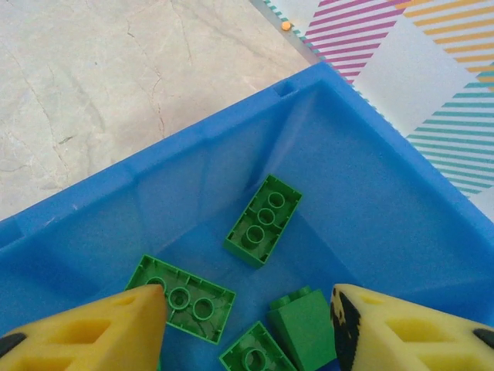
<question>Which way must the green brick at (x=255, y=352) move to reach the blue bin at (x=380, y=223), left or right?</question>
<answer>right</answer>
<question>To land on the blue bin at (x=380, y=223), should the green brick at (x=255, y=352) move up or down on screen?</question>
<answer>up</answer>
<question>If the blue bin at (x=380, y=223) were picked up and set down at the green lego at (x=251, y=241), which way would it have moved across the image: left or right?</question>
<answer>left</answer>
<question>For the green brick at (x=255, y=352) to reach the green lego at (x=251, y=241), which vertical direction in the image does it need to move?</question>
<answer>up</answer>
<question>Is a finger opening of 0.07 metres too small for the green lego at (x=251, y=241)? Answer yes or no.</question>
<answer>no</answer>
